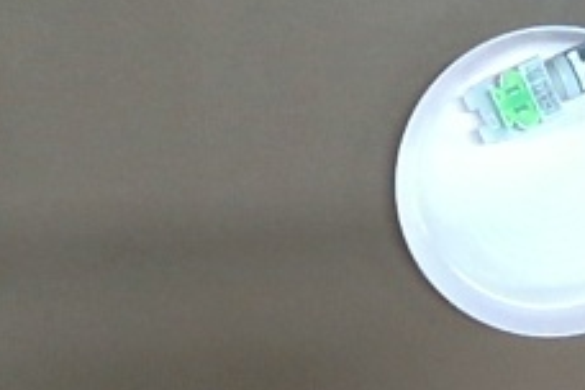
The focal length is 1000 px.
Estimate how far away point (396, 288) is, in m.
0.615
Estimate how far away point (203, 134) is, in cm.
60.4
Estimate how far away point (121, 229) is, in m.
0.615
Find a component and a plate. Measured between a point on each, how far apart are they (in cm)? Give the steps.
Component: pixel (537, 93), depth: about 56.4 cm
Plate: pixel (570, 239), depth: about 60.3 cm
Gap in the image plane: about 8.7 cm
Depth gap = 60.3 - 56.4 = 3.9 cm
Straight-line distance = sqrt(gap in the image plane^2 + depth gap^2) = sqrt(8.7^2 + 3.9^2) = 9.5 cm
